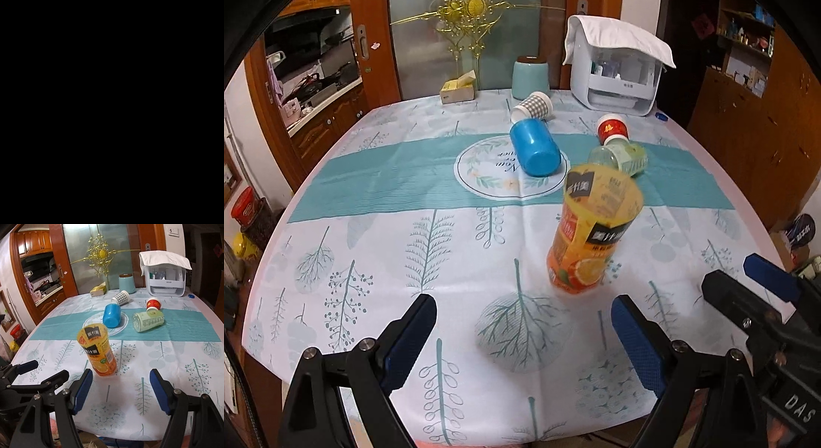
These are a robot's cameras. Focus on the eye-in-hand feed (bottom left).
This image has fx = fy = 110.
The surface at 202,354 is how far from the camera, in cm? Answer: about 23.7 cm
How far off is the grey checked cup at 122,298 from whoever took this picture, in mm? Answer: about 519 mm
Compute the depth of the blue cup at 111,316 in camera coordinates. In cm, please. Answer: about 38.3 cm
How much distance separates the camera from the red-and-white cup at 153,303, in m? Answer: about 0.399 m
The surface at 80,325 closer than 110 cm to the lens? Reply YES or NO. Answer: YES
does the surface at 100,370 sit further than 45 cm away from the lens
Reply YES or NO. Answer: NO
